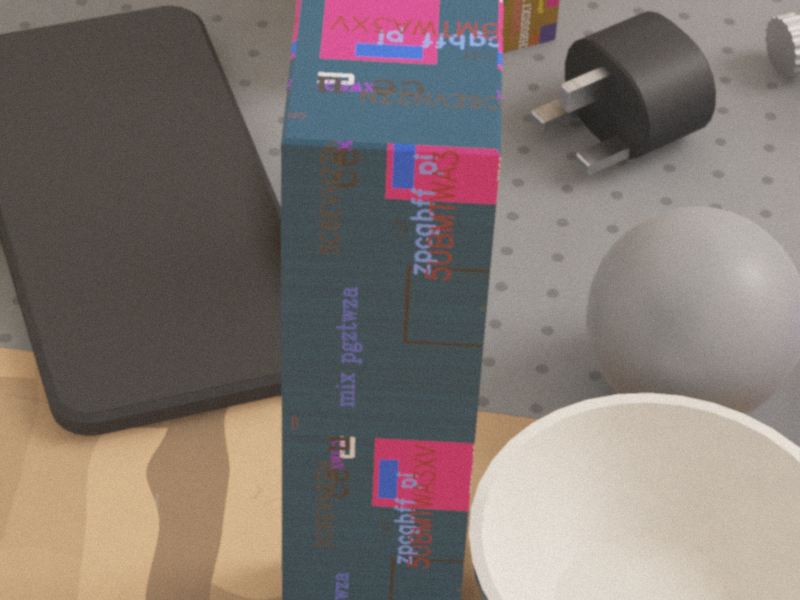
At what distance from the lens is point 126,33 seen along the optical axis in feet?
2.29

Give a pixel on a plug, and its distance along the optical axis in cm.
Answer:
(632,90), 65.7 cm

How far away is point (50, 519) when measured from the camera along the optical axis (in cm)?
57.7

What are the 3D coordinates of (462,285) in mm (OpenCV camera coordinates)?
(12, -3, 432)

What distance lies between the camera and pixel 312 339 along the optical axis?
1.457 ft

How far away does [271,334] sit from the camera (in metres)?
0.61

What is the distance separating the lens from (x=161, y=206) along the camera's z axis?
0.65 m

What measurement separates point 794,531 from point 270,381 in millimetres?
141

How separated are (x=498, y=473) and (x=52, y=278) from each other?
0.485 feet

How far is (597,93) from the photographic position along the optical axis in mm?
664

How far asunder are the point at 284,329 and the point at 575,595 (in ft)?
0.49

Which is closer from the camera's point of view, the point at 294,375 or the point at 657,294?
the point at 294,375

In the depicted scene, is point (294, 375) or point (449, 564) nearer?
point (294, 375)

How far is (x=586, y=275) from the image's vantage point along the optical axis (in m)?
0.64

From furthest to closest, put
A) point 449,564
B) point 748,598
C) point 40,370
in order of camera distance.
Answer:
1. point 40,370
2. point 748,598
3. point 449,564

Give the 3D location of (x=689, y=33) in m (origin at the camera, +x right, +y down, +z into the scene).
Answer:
(0.091, -0.084, 0.720)

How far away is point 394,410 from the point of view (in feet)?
1.50

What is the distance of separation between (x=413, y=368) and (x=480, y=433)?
0.16 m
